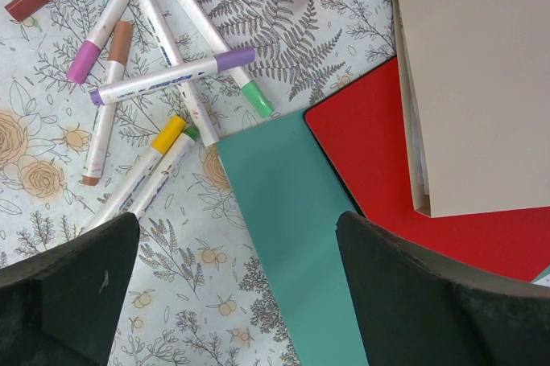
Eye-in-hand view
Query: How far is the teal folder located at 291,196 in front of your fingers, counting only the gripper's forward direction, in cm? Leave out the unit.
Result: 9.2
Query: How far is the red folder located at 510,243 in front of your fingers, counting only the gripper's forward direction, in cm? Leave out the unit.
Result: 7.0
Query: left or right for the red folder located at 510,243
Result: right
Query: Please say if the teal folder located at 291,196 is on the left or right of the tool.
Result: right
